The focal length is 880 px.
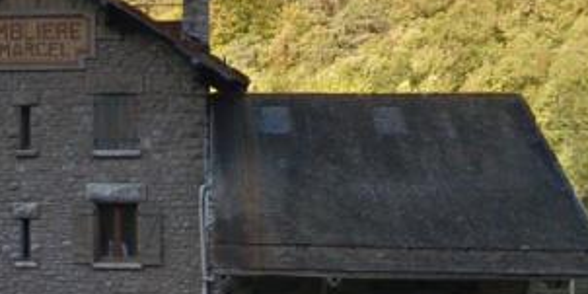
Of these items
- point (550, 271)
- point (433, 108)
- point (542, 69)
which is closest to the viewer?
point (550, 271)

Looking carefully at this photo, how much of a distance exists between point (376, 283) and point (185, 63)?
18.8 ft

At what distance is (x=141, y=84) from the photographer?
58.1ft

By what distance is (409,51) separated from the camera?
166 feet

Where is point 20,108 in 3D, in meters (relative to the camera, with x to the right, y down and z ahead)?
(-5.66, -0.81, 17.77)

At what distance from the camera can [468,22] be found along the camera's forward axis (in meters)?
52.0

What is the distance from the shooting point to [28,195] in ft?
58.2

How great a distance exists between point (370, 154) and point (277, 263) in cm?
400

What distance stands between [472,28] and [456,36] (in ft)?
3.42

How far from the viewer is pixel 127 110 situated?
703 inches

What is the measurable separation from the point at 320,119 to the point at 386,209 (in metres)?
3.39

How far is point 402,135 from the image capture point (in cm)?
2054

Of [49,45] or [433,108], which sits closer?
[49,45]

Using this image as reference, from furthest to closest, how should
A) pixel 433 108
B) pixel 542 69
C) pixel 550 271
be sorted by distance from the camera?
pixel 542 69, pixel 433 108, pixel 550 271

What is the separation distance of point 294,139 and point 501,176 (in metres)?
4.44

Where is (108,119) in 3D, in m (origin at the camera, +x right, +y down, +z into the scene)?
(-3.81, -0.56, 17.85)

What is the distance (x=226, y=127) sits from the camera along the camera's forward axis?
20295 mm

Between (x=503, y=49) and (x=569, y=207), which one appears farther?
(x=503, y=49)

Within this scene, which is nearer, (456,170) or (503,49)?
(456,170)

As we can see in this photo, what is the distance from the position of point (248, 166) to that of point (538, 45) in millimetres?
32784

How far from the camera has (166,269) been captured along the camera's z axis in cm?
1770

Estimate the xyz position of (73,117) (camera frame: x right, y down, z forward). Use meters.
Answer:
(-4.53, -0.60, 17.75)

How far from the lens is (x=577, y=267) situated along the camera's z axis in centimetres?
1730
